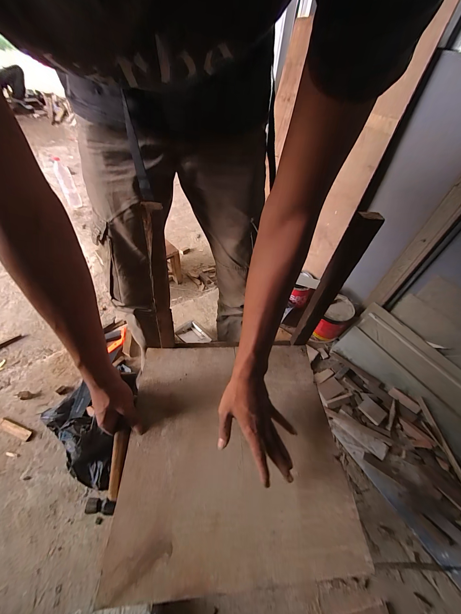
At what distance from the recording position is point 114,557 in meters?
0.337

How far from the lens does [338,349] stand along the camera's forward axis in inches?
40.96

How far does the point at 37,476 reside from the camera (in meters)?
0.720

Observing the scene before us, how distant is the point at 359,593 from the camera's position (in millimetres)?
614

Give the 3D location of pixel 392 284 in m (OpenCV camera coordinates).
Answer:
(0.630, -0.087, 0.950)

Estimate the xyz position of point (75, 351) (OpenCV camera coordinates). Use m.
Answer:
(-0.224, 0.064, 0.351)

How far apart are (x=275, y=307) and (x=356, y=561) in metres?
0.383

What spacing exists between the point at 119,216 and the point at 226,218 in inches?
8.46

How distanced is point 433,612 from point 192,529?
0.742m

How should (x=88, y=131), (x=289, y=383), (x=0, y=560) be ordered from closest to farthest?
(x=88, y=131)
(x=289, y=383)
(x=0, y=560)

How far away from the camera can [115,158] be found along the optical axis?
1.369 ft

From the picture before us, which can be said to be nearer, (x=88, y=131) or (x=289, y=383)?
(x=88, y=131)

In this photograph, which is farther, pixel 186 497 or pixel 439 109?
pixel 439 109

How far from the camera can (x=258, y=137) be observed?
452 millimetres

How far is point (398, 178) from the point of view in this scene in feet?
2.818

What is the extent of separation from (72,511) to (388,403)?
1.064m

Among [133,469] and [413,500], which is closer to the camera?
[133,469]

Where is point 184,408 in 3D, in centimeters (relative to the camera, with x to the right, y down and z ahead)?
(-8.9, 19.8, 47.4)

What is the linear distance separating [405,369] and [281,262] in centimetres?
87.3

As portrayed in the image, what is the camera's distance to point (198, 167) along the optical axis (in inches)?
17.99

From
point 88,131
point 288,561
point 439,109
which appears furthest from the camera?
point 439,109

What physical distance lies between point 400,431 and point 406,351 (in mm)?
287

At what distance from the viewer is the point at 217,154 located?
450mm
